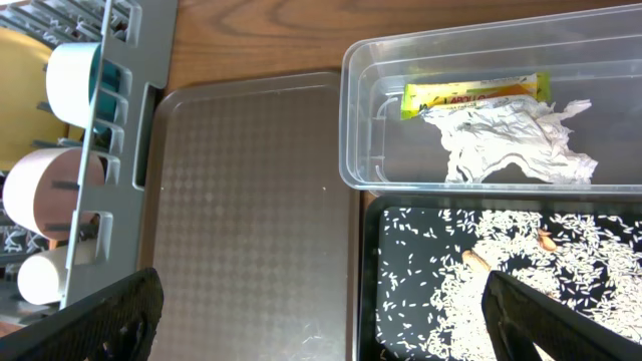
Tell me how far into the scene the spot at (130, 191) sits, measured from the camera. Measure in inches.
Its depth is about 16.9 inches.

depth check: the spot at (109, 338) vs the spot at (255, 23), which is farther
The spot at (255, 23), I'd say.

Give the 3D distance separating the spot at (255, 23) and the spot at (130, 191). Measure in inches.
approx 11.1 inches

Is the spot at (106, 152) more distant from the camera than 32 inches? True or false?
false

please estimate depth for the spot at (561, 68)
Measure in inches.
I'd say 12.3 inches.

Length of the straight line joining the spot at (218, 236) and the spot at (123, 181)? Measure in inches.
Approximately 5.6 inches.

